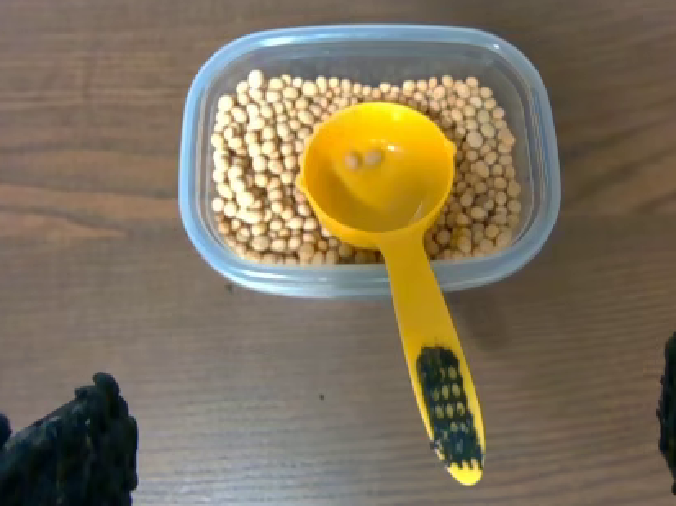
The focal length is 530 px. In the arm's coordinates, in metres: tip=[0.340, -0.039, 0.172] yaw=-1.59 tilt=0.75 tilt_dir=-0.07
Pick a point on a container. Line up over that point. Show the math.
Container: pixel (375, 53)
Spot straight below the gripper: (361, 402)
Offset right in the picture ~ 0.004 m
Offset up in the picture ~ 0.155 m
Picture right, in the arm's axes = (cos(yaw), sin(yaw)) = (cos(-1.59), sin(-1.59)) = (-0.019, -1.000)
Picture up, in the arm's axes = (-sin(yaw), cos(yaw)) = (1.000, -0.019)
Move = offset right * picture right + offset up * picture up = 0.004 * (-0.019, -1.000) + 0.155 * (1.000, -0.019) = (0.155, -0.007) m
Goal = tip + move = (0.340, -0.039) + (0.155, -0.007) = (0.495, -0.046) m
Length of the move = sqrt(0.155**2 + (-0.007)**2) = 0.155 m
Lined up already (within 0.02 m)? 0.155 >= 0.02, so no
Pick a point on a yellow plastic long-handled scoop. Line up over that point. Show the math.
Yellow plastic long-handled scoop: pixel (375, 180)
Spot straight below the gripper: (361, 402)
Offset right in the picture ~ 0.005 m
Offset up in the picture ~ 0.100 m
Picture right, in the arm's axes = (cos(yaw), sin(yaw)) = (cos(-1.59), sin(-1.59)) = (-0.019, -1.000)
Picture up, in the arm's axes = (-sin(yaw), cos(yaw)) = (1.000, -0.019)
Move = offset right * picture right + offset up * picture up = 0.005 * (-0.019, -1.000) + 0.100 * (1.000, -0.019) = (0.100, -0.007) m
Goal = tip + move = (0.340, -0.039) + (0.100, -0.007) = (0.440, -0.046) m
Length of the move = sqrt(0.100**2 + (-0.007)**2) = 0.100 m
Lined up already (within 0.02 m)? 0.100 >= 0.02, so no
